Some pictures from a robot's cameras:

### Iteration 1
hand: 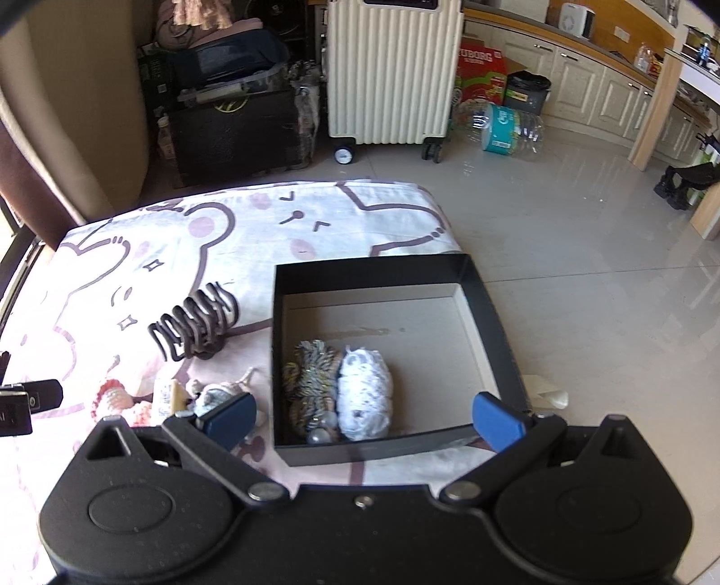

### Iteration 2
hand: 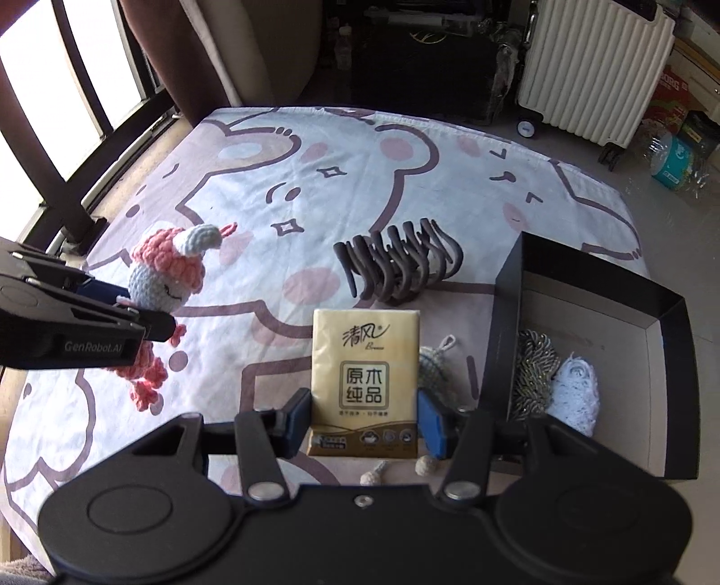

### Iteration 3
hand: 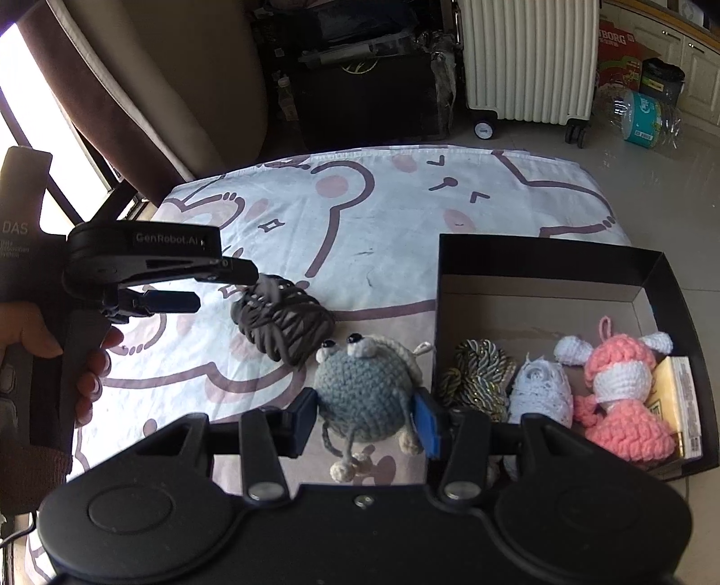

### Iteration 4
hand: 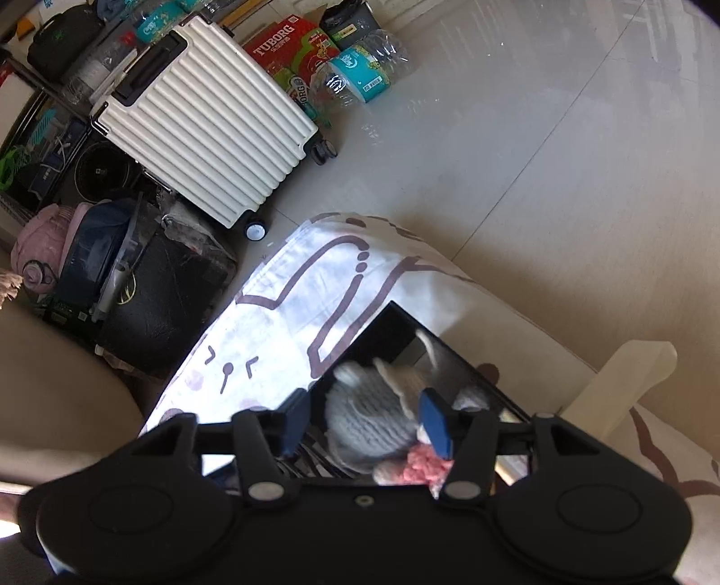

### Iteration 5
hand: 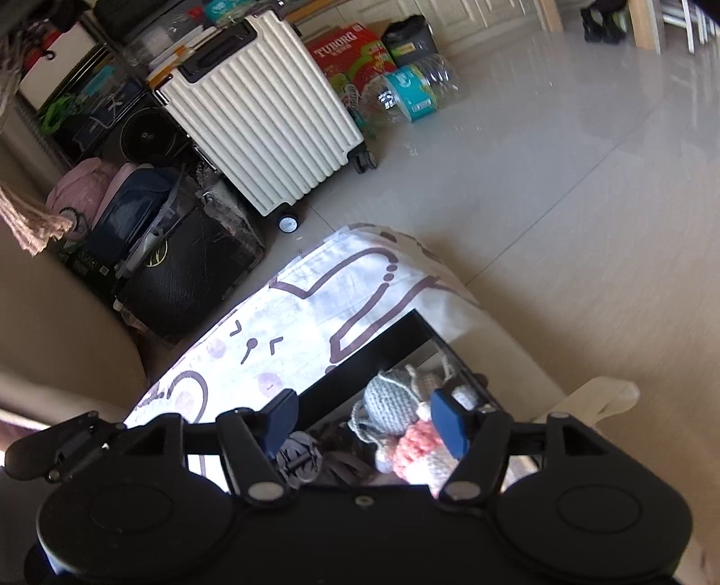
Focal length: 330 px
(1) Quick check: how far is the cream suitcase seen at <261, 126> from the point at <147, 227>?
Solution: It's about 40.8cm.
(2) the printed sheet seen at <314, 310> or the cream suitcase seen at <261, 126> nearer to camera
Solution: The printed sheet is the nearer one.
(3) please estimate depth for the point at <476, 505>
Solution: About 5.2cm.
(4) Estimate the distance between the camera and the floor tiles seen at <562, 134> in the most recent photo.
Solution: The depth is 61.7cm.
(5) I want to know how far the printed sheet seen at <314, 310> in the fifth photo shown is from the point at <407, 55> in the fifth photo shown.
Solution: About 107.2cm, straight-line.
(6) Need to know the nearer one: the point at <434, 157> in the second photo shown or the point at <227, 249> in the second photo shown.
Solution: That's the point at <227, 249> in the second photo shown.
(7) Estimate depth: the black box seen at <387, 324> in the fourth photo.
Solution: I'd say 21.1cm.
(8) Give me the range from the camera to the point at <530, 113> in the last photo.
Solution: It's roughly 70.9cm from the lens.
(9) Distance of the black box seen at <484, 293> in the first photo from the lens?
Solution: Depth: 31.0cm.
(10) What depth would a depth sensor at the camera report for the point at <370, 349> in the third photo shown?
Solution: I'd say 13.1cm.
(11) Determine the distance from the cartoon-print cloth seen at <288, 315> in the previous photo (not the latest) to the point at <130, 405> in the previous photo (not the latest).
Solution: Close to 74.8cm.
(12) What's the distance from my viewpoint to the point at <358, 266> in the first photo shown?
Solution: Estimated at 33.4cm.
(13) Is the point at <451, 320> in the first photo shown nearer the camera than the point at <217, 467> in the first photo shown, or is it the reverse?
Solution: I'd say the point at <217, 467> in the first photo shown.
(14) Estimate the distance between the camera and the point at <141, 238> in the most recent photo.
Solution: It's about 70.1cm away.
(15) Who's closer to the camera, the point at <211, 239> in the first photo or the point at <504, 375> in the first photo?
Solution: The point at <504, 375> in the first photo is closer.
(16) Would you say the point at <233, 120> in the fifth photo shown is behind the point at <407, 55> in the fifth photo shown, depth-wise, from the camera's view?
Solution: no
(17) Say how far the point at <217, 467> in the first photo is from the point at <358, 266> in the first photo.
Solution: They're about 28.6cm apart.
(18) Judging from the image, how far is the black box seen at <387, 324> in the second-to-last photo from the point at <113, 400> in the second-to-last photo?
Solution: My estimate is 88.1cm.
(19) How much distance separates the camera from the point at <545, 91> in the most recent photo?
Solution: The point at <545, 91> in the most recent photo sits about 73.9cm away.
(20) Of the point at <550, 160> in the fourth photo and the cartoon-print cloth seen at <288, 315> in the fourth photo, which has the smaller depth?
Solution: The cartoon-print cloth seen at <288, 315> in the fourth photo is closer.
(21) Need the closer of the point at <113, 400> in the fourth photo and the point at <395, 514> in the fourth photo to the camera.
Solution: The point at <395, 514> in the fourth photo, I think.
